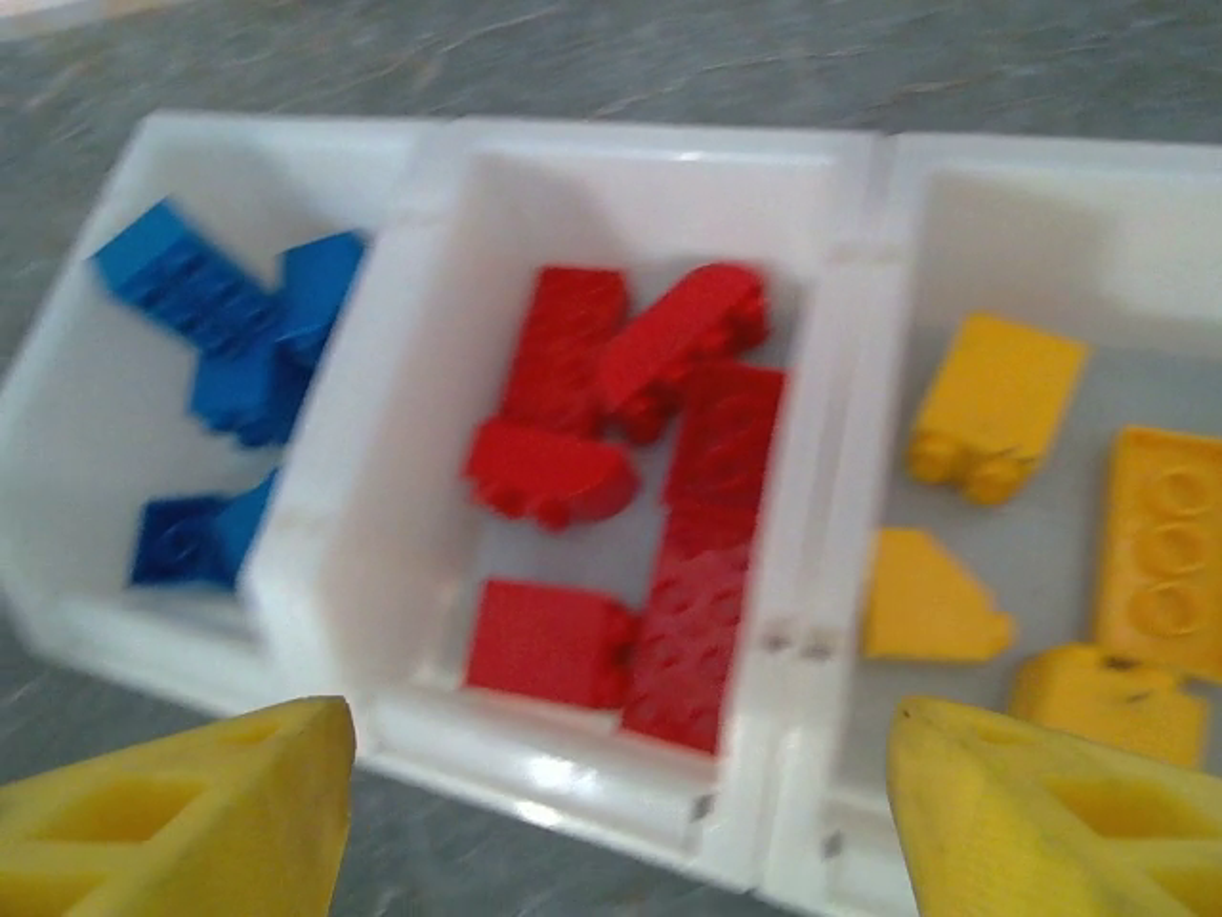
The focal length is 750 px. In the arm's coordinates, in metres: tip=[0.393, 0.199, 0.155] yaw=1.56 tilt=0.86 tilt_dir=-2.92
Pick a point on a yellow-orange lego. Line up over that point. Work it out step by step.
Yellow-orange lego: pixel (999, 396)
Where the gripper would land: (708, 739)
Error right in the picture ≈ 0.077 m
Error up in the picture ≈ 0.085 m
Picture right, in the arm's axes = (cos(yaw), sin(yaw)) = (cos(1.56), sin(1.56)) = (0.011, 1.000)
Picture up, in the arm's axes = (-sin(yaw), cos(yaw)) = (-1.000, 0.011)
Move = error right × picture right + error up × picture up = 0.077 × (0.011, 1.000) + 0.085 × (-1.000, 0.011) = (-0.084, 0.078) m
Target = tip + move = (0.393, 0.199) + (-0.084, 0.078) = (0.309, 0.277) m
Length of the move = √((-0.084)² + 0.078²) = 0.115 m
Lined up before moving (within 0.02 m)? 0.115 ≥ 0.02, so no
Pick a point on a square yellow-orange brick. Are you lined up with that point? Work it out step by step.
Square yellow-orange brick: pixel (1127, 705)
Where the gripper would land: (708, 739)
Error right in the picture ≈ 0.091 m
Error up in the picture ≈ 0.006 m
Picture right, in the arm's axes = (cos(yaw), sin(yaw)) = (cos(1.56), sin(1.56)) = (0.011, 1.000)
Picture up, in the arm's axes = (-sin(yaw), cos(yaw)) = (-1.000, 0.011)
Move = error right × picture right + error up × picture up = 0.091 × (0.011, 1.000) + 0.006 × (-1.000, 0.011) = (-0.005, 0.091) m
Target = tip + move = (0.393, 0.199) + (-0.005, 0.091) = (0.388, 0.290) m
Length of the move = √((-0.005)² + 0.091²) = 0.091 m
Lined up (within 0.02 m)? 0.091 ≥ 0.02, so no
